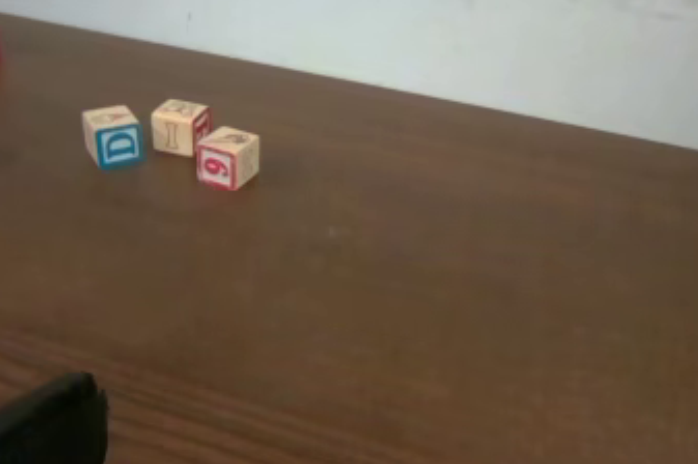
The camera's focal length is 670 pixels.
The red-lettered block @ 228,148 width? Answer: Approx. 4.1 cm
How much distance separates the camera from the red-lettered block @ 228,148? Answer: Approx. 44.7 cm
